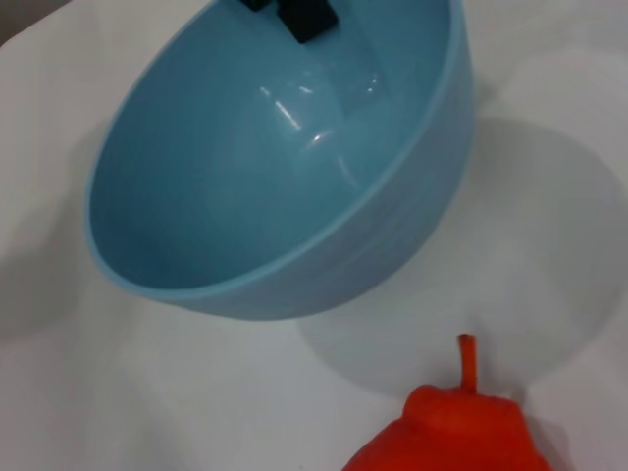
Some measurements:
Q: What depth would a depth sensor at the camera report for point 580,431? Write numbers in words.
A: eight inches
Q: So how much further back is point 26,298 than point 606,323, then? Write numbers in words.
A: five inches
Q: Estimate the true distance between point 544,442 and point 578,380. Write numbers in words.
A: one inch
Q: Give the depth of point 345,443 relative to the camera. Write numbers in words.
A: nine inches
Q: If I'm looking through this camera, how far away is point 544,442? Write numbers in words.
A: eight inches
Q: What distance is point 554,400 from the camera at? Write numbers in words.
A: eight inches
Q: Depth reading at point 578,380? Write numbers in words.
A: eight inches
